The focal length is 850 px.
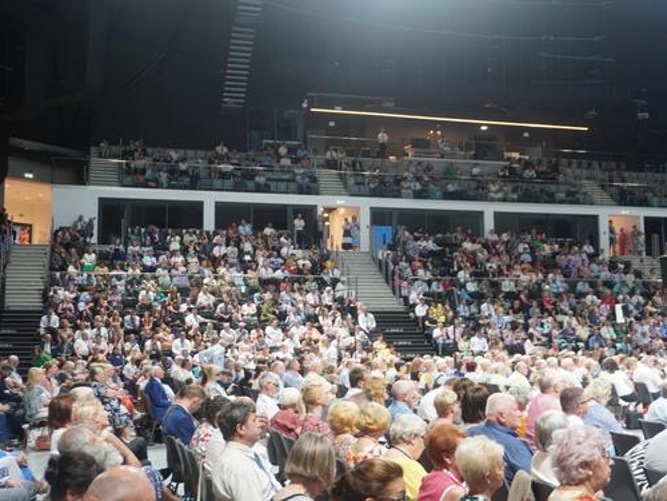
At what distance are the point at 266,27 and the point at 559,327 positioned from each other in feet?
56.5

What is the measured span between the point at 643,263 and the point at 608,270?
9.67ft

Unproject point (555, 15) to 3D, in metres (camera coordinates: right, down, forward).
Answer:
(9.93, -10.50, 37.97)

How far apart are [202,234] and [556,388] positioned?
19.6m

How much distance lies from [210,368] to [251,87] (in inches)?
969

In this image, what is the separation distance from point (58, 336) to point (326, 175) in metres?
13.7

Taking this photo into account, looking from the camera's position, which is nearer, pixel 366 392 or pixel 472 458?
pixel 472 458

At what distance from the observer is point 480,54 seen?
37.2m

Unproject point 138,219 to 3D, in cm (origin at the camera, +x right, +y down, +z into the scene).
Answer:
(-663, -104, 2861)

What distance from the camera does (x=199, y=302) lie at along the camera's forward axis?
2163 centimetres

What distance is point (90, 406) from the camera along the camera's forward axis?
6282 millimetres

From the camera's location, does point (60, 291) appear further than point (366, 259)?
No

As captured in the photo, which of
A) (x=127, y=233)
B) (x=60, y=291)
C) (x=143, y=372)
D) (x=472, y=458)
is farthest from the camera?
(x=127, y=233)

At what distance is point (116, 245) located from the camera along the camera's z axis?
2481 cm

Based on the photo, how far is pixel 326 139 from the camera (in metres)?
35.0

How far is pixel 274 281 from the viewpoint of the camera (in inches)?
909

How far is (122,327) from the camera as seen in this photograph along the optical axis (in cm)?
2028

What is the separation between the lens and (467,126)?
128 ft

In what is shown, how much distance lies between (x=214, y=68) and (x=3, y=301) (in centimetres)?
1299

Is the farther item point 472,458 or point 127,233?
point 127,233

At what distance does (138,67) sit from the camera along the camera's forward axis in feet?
102

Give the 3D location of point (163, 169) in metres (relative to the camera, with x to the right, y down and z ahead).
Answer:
(-5.80, -2.77, 28.77)

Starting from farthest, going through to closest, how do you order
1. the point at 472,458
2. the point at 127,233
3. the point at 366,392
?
the point at 127,233 → the point at 366,392 → the point at 472,458
